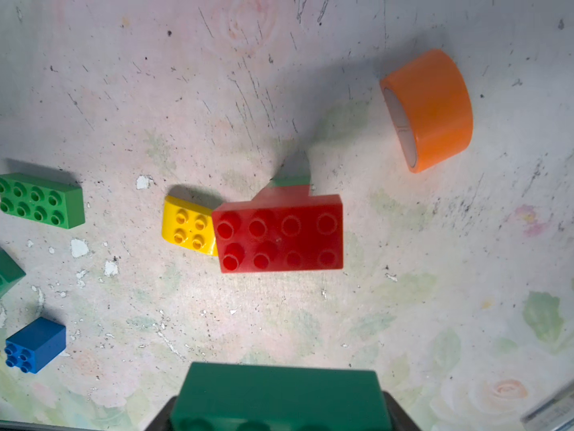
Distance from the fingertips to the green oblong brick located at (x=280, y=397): 1.6 cm.
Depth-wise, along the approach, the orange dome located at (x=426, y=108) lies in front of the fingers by 11.3 cm.
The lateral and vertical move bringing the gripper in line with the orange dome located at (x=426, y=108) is 8.7 cm to the right and 8.6 cm up.
